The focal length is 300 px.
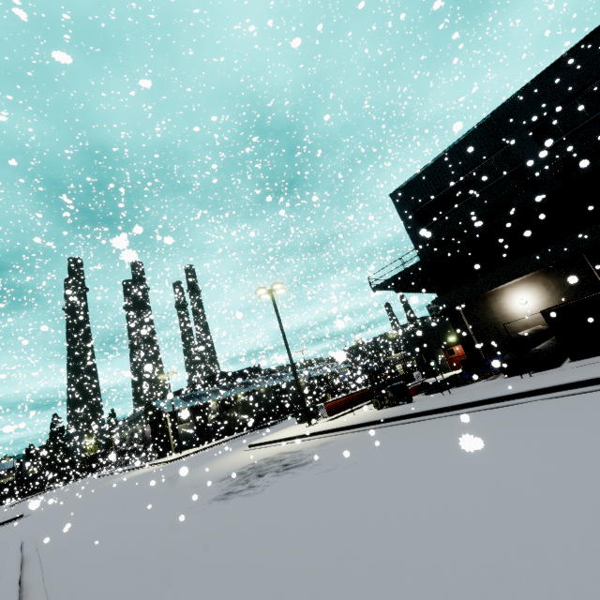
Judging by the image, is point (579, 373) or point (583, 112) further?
point (583, 112)

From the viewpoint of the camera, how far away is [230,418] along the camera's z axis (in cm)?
4384

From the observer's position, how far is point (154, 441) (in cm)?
4328

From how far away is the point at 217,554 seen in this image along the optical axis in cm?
529

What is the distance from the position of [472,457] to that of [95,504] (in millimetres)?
21164

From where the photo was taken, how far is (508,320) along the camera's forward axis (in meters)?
19.0

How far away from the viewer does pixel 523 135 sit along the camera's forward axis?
1814 centimetres

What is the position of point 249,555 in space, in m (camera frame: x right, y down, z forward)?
(-0.81, 4.14, 4.87)

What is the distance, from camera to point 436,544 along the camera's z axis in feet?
11.7

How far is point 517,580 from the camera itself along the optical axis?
2686mm

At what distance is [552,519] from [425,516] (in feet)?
5.06

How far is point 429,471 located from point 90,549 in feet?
30.7

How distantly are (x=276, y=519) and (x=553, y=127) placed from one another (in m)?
23.8

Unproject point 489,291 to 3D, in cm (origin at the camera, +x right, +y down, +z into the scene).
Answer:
(1193, -56, 1886)

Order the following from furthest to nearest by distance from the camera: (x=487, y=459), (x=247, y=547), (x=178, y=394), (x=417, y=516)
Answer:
(x=178, y=394)
(x=487, y=459)
(x=247, y=547)
(x=417, y=516)

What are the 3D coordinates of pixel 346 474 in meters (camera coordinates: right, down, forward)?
(1.16, 4.38, 7.52)

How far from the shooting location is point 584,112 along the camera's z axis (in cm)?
1642

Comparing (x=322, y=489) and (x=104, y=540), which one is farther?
(x=104, y=540)

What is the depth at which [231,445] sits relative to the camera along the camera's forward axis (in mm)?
28172

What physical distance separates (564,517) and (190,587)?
5.05 m

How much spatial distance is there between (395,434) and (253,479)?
5.17 meters

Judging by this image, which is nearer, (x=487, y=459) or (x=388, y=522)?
(x=388, y=522)

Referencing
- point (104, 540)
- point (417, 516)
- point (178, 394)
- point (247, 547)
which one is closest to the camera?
point (417, 516)
